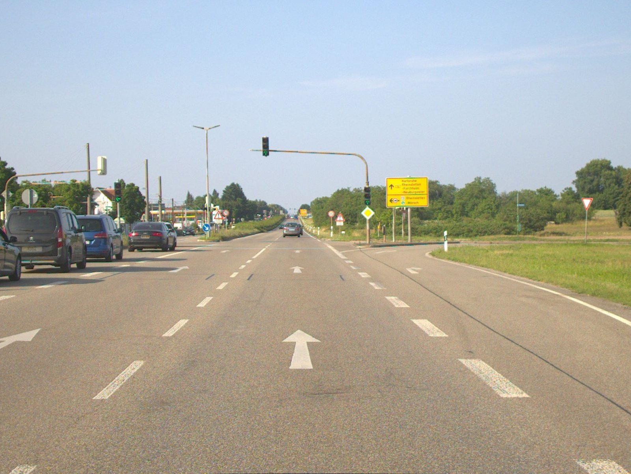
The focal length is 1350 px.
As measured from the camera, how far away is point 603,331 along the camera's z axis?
18.1 metres

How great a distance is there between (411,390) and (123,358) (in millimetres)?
3699

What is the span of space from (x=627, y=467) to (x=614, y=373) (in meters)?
4.99

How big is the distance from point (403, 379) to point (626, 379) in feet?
6.90

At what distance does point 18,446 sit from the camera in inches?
350

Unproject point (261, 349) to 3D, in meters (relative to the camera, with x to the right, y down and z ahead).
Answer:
(-0.61, 1.26, 15.32)

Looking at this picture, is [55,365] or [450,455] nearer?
[450,455]

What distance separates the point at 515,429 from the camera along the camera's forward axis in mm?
9693

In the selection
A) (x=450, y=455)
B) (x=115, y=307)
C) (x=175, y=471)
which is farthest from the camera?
(x=115, y=307)

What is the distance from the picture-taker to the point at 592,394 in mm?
11646

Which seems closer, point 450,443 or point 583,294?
point 450,443

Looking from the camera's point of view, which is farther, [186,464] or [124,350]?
[124,350]

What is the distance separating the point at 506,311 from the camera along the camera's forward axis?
21.9 meters

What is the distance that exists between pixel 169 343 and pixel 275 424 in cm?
629

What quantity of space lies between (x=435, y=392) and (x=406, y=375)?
1.13 m

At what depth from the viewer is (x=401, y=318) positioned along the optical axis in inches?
799

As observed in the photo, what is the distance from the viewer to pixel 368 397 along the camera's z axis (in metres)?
11.4

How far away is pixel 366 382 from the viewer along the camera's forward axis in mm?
12348

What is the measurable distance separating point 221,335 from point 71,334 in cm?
190

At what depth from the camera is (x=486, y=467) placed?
27.1ft

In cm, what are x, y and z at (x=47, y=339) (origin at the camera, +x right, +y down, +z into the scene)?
(-326, 124, 1643)

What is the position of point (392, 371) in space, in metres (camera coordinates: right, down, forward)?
(0.75, 1.31, 13.26)

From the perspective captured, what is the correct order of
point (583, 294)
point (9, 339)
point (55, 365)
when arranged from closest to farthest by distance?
1. point (55, 365)
2. point (9, 339)
3. point (583, 294)
